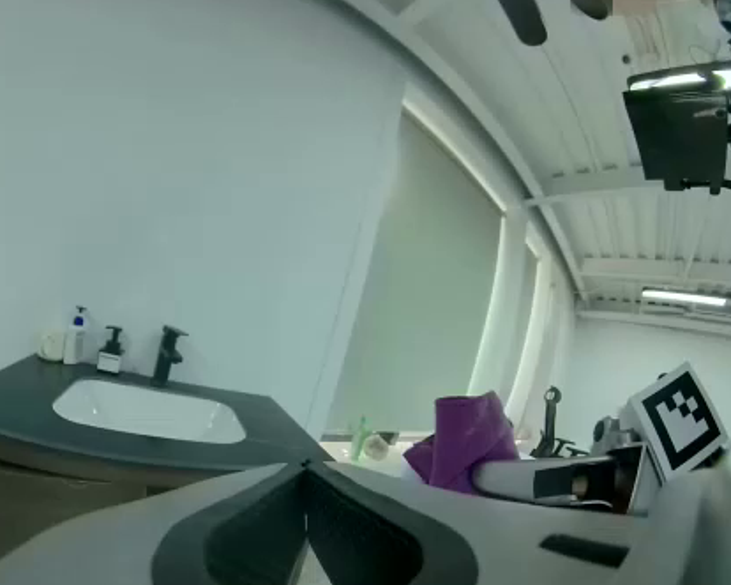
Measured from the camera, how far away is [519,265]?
2.569 m

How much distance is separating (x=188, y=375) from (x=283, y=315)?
414 mm

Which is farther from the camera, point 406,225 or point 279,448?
point 406,225

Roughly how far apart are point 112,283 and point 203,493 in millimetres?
888

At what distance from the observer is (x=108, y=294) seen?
0.576 metres

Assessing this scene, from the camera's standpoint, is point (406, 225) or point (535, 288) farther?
point (535, 288)

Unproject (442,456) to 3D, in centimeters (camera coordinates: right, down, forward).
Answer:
(6.4, 12.2, 18.4)

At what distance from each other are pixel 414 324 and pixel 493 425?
59.18 inches

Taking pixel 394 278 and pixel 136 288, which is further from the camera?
pixel 394 278

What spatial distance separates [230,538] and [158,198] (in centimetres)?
96.6

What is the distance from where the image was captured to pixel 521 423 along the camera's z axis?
10.312 feet

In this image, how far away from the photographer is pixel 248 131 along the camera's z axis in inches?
34.88

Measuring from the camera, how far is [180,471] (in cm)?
33.1

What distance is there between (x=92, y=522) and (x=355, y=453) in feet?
4.930

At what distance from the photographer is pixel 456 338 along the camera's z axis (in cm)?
203.0

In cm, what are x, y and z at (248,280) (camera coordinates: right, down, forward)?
(-40.9, -5.2, 88.2)

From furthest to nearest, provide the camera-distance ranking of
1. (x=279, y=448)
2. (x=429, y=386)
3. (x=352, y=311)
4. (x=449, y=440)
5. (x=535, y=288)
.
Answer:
1. (x=535, y=288)
2. (x=429, y=386)
3. (x=352, y=311)
4. (x=279, y=448)
5. (x=449, y=440)

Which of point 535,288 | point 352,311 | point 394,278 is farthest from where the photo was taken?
point 535,288

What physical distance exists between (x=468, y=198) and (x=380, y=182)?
1120mm

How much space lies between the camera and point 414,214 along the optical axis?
5.469 feet

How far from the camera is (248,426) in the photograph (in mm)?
586

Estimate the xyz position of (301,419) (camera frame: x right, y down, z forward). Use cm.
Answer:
(-25.4, 53.4, 101.3)

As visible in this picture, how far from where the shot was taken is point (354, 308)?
1.192 meters
